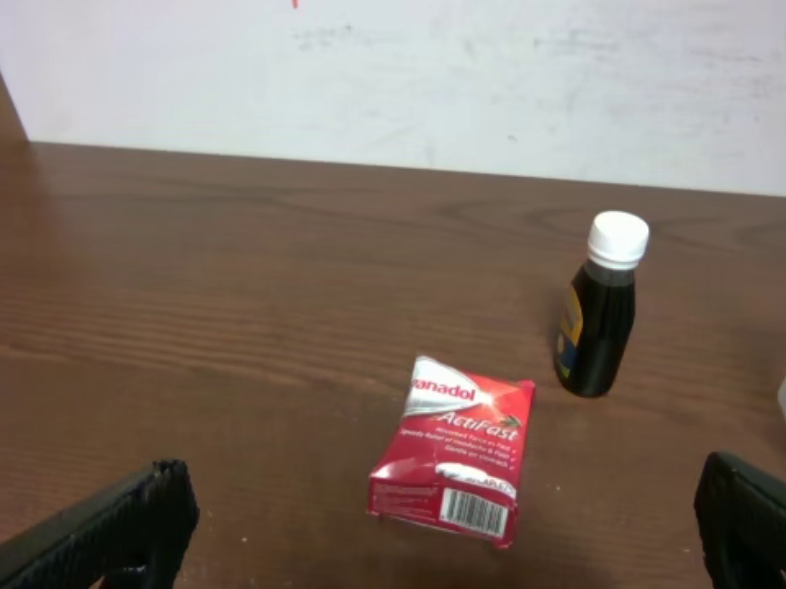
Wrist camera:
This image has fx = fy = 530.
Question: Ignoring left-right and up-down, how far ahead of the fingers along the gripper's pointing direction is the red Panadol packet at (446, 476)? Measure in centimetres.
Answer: 10.9 centimetres

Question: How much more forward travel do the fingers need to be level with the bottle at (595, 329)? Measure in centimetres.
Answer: 18.7 centimetres

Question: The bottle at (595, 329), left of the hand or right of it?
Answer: right

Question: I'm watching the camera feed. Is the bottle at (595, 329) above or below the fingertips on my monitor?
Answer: above

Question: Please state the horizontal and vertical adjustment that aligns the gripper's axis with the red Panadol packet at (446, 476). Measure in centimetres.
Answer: right by 0.7 centimetres, then down by 10.7 centimetres

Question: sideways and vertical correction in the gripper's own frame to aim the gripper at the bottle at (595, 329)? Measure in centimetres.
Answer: right by 9.1 centimetres, then down by 7.5 centimetres

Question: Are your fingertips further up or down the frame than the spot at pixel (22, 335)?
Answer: down

